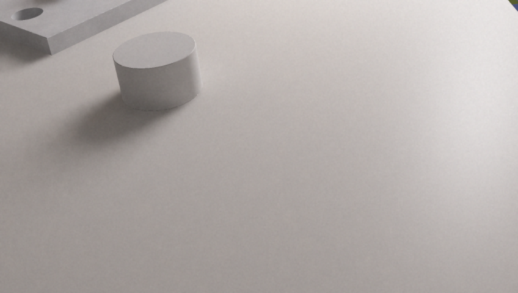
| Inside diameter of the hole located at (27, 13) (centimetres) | 3 |
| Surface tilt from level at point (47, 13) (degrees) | 0 |
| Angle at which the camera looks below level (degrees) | 33 |
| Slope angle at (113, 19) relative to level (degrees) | 90 |
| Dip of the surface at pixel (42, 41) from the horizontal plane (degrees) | 90 |
